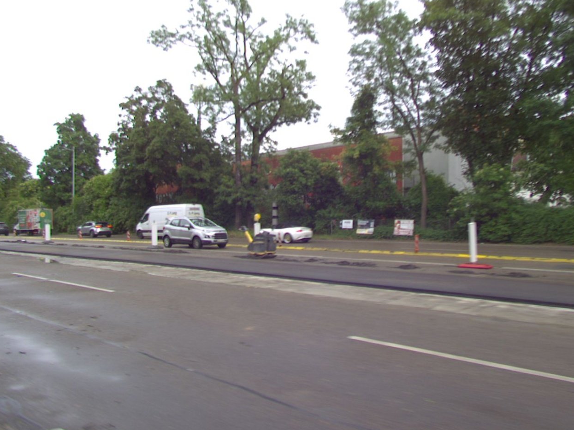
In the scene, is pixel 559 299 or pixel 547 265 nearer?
pixel 559 299

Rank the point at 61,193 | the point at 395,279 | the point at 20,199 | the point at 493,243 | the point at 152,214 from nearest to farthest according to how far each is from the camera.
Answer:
the point at 395,279
the point at 493,243
the point at 152,214
the point at 61,193
the point at 20,199

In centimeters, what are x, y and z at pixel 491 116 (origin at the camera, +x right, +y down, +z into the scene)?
(1056, -497, 2366)

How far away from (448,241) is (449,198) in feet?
14.1

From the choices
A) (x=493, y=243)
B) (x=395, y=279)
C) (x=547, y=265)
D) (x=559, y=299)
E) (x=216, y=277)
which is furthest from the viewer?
(x=493, y=243)

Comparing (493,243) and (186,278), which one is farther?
(493,243)

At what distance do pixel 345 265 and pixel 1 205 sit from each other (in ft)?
262

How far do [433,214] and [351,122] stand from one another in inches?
297

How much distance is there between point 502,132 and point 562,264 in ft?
51.2

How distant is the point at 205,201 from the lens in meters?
38.3

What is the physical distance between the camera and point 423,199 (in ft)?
87.9

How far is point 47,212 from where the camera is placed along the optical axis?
52026 mm

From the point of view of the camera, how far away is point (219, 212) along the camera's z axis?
36.2 meters

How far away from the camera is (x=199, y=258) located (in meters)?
17.6

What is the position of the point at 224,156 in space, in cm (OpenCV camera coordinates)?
(-507, -465, 3765)

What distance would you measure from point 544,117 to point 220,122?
67.6 ft

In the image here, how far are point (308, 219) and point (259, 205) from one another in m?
8.32

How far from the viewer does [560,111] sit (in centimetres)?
1908

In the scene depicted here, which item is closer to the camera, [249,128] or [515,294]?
[515,294]

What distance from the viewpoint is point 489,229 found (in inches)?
876

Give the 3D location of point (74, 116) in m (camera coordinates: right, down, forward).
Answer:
(-26.98, -12.19, 58.88)

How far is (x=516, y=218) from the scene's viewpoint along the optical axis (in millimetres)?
21369

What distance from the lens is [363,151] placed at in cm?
2665
